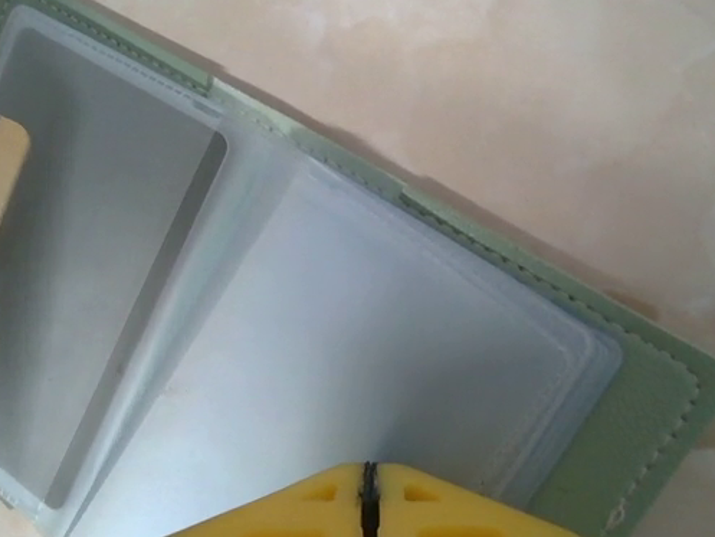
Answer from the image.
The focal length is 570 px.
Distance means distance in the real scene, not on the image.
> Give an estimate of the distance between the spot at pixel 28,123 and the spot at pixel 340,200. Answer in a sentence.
The spot at pixel 28,123 and the spot at pixel 340,200 are 7.4 cm apart.
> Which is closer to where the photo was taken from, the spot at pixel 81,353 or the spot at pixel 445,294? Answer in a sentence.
Comparing the spot at pixel 81,353 and the spot at pixel 445,294, the smaller distance from the camera belongs to the spot at pixel 445,294.
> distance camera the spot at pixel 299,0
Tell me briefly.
The spot at pixel 299,0 sits 10.5 cm from the camera.
